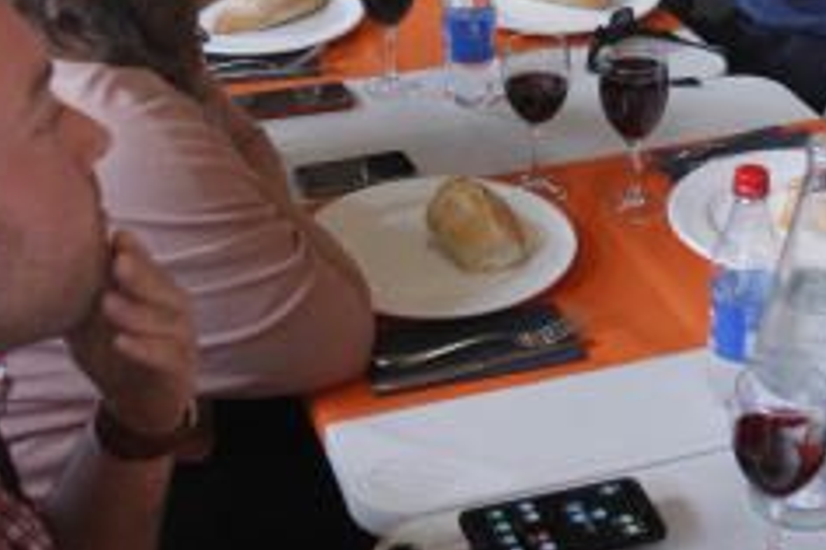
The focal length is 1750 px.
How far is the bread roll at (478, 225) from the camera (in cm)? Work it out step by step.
Opposite edges: (427, 230), (527, 230)
Physical size ≈ 10.4 cm
Size in the image = 527 − 427 = 100 px
Distance = focal length × physical size ÷ size in the image = 1750 × 10.4 ÷ 100 = 182.0 cm
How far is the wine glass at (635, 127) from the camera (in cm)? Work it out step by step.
Opposite edges: (633, 41), (633, 215)
Physical size ≈ 19.1 cm
Size in the image = 215 − 41 = 174 px
Distance = focal length × physical size ÷ size in the image = 1750 × 19.1 ÷ 174 = 192.1 cm
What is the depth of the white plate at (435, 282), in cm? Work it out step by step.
Opposite edges: (329, 234), (577, 234)
Physical size ≈ 26.0 cm
Size in the image = 577 − 329 = 248 px
Distance = focal length × physical size ÷ size in the image = 1750 × 26.0 ÷ 248 = 183.5 cm
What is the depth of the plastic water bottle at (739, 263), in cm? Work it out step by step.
Opposite edges: (762, 163), (725, 365)
Physical size ≈ 19.4 cm
Size in the image = √((762 − 725)² + (365 − 163)²) = 205 px
Distance = focal length × physical size ÷ size in the image = 1750 × 19.4 ÷ 205 = 165.6 cm
